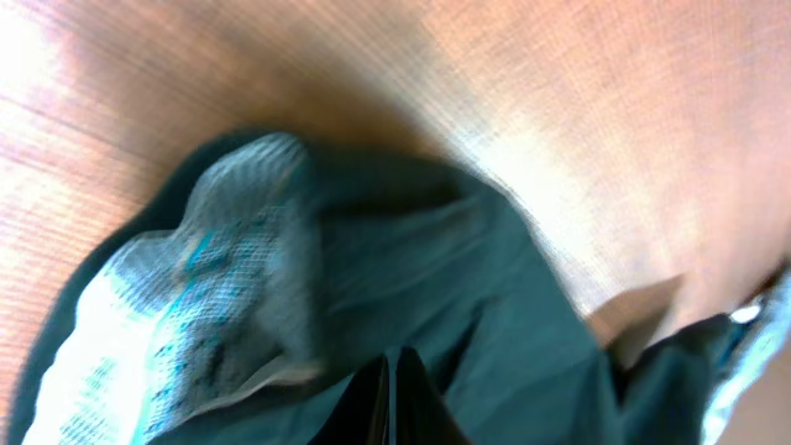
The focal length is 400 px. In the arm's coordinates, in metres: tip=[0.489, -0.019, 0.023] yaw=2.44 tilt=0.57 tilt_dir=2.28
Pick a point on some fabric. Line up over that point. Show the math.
Fabric: at (334, 261)
Where the gripper would land: (342, 298)
Offset right in the image: about 0.000 m
Offset up in the image: about 0.011 m
Image right, in the arm's axes = (cos(yaw), sin(yaw)) = (cos(2.44), sin(2.44)) = (-0.764, 0.645)
Image up, in the arm's axes = (-sin(yaw), cos(yaw)) = (-0.645, -0.764)
Move = offset right * image right + offset up * image up = 0.000 * (-0.764, 0.645) + 0.011 * (-0.645, -0.764) = (-0.007, -0.008) m
New position = tip + move = (0.489, -0.019) + (-0.007, -0.008) = (0.482, -0.027) m
Distance to move = sqrt((-0.007)^2 + (-0.008)^2) = 0.011 m
Lined up already (within 0.02 m)? 0.011 < 0.02, so yes
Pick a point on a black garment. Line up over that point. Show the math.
Black garment: at (438, 283)
Where the gripper would land: (342, 298)
Offset right in the image: about 0.034 m
Offset up in the image: about -0.009 m (as if seen from straight overhead; perspective puts the point's pixel above the landing spot)
Image right, in the arm's axes = (cos(yaw), sin(yaw)) = (cos(2.44), sin(2.44)) = (-0.764, 0.645)
Image up, in the arm's axes = (-sin(yaw), cos(yaw)) = (-0.645, -0.764)
Move = offset right * image right + offset up * image up = 0.034 * (-0.764, 0.645) + (-0.009) * (-0.645, -0.764) = (-0.020, 0.029) m
New position = tip + move = (0.489, -0.019) + (-0.020, 0.029) = (0.469, 0.010) m
Distance to move = sqrt((-0.020)^2 + 0.029^2) = 0.035 m
Lined up already (within 0.02 m)? 0.035 >= 0.02, so no
